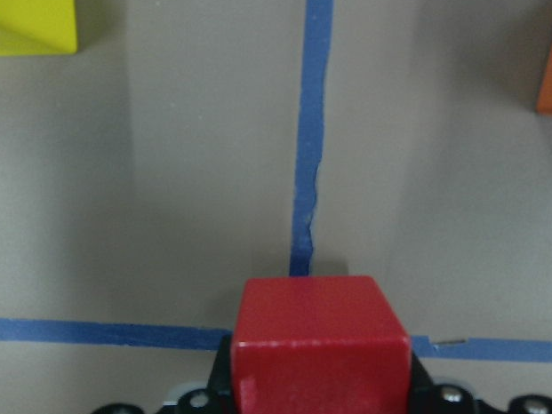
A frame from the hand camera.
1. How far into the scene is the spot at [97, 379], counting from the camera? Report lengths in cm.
17.4
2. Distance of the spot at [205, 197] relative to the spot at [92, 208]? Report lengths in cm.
4.5
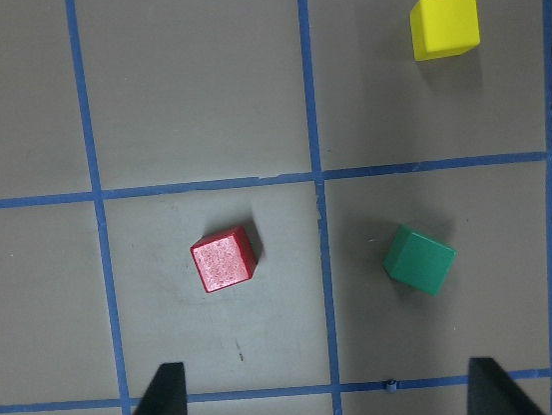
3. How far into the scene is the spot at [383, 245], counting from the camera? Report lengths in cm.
49.4
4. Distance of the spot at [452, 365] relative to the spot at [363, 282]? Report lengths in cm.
13.6
